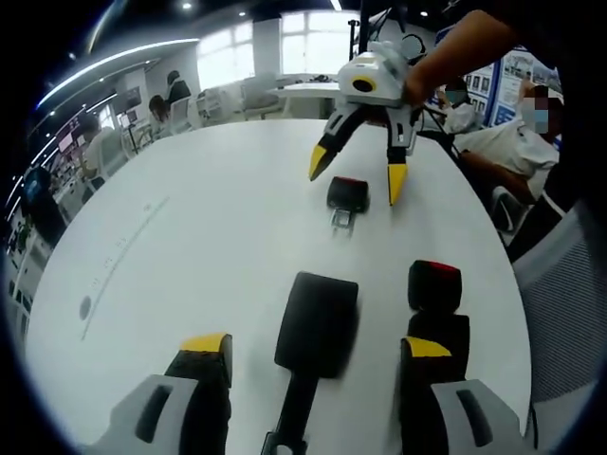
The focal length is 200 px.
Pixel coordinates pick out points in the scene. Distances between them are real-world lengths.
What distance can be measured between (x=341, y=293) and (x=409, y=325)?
60 mm

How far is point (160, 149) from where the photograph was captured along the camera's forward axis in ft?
1.590

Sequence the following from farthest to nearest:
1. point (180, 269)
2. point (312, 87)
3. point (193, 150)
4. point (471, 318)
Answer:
point (312, 87) → point (193, 150) → point (180, 269) → point (471, 318)

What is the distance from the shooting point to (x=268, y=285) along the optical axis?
0.179 m

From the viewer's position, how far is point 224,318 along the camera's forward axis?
0.157 meters

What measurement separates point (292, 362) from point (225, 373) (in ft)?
0.175

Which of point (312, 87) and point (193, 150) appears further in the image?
point (312, 87)

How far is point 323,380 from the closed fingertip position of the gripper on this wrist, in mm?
43

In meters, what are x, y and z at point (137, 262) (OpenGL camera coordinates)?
(-0.226, -0.021, -0.191)

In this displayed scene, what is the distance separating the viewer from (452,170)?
0.351 meters

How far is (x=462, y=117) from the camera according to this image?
3.315 feet

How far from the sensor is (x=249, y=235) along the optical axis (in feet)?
0.719

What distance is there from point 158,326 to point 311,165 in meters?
0.265

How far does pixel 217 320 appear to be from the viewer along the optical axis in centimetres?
15.5

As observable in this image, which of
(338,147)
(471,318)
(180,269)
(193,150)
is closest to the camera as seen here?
(471,318)

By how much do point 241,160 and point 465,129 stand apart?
168.0 cm

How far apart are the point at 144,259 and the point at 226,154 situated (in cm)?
28.2

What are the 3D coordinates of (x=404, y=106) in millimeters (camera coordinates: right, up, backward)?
(116, 173, -187)

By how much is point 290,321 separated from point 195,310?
0.319ft

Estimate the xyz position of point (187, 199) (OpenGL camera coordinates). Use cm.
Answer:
(-19.6, 7.3, -27.0)

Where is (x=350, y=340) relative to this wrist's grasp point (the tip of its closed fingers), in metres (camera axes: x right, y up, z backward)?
(0.028, -0.017, -0.031)

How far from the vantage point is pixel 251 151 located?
37.4cm

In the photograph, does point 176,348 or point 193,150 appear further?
point 193,150

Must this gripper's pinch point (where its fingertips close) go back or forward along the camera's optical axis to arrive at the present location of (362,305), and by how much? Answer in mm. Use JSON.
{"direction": "forward", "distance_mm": 51}

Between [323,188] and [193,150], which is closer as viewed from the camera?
[323,188]

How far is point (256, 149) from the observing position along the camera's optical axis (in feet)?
1.245

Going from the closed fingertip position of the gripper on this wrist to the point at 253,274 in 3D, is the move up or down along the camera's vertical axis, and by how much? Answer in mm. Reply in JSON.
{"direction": "up", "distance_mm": 31}
